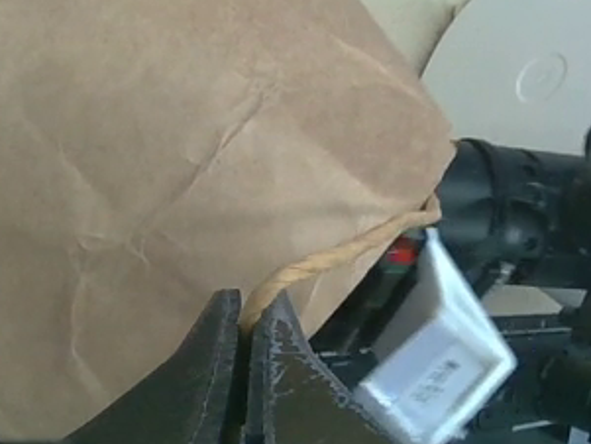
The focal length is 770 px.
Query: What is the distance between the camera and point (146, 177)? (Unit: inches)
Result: 7.2 in
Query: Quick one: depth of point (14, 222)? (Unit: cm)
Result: 18.3 cm
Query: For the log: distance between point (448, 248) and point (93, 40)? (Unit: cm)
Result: 15.6 cm
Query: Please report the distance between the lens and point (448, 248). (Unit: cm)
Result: 28.5 cm
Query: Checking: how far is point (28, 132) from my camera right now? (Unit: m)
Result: 0.183 m
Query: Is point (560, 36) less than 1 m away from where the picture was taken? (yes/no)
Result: Yes
